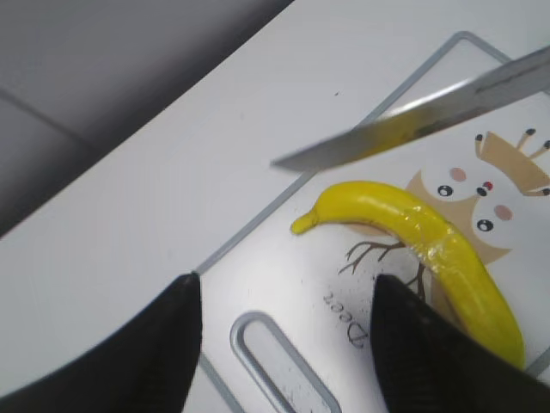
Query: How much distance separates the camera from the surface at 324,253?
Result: Roughly 34.1 cm.
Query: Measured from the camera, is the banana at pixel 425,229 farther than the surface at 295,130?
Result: No.
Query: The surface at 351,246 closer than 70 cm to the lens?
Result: Yes.
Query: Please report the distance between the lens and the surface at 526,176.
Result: Roughly 33.1 cm.
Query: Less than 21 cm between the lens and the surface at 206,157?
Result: No.
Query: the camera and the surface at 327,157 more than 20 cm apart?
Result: Yes.
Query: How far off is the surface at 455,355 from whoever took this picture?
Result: Roughly 7.9 cm.
